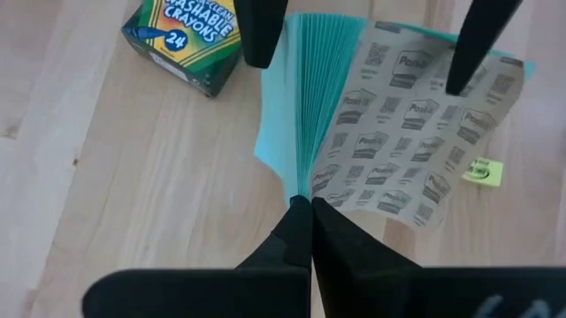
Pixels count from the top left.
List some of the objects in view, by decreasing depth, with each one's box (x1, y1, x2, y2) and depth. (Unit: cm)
1. small yellow-green sticky note: [462, 157, 503, 187]; 22.4 cm
2. green crayon box: [122, 0, 241, 97]; 19.2 cm

